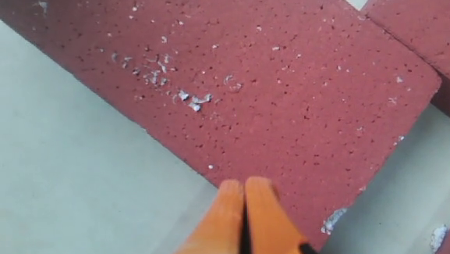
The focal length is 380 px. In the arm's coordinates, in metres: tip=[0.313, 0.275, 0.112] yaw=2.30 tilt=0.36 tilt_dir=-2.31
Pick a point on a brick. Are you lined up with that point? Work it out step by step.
Brick: at (317, 94)
Going straight down, the gripper lands at: (250, 167)
Gap right in the picture ≈ 0.035 m
Gap up in the picture ≈ 0.039 m
Picture right, in the arm's axes = (cos(yaw), sin(yaw)) = (cos(2.30), sin(2.30)) = (-0.666, 0.746)
Picture up, in the arm's axes = (-sin(yaw), cos(yaw)) = (-0.746, -0.666)
Move = gap right · picture right + gap up · picture up = 0.035 · (-0.666, 0.746) + 0.039 · (-0.746, -0.666) = (-0.052, 0.000) m
Target = tip + move = (0.313, 0.275) + (-0.052, 0.000) = (0.261, 0.275) m
Length of the move = √((-0.052)² + 0.000²) = 0.052 m
Lined up (within 0.02 m)? 0.052 ≥ 0.02, so no
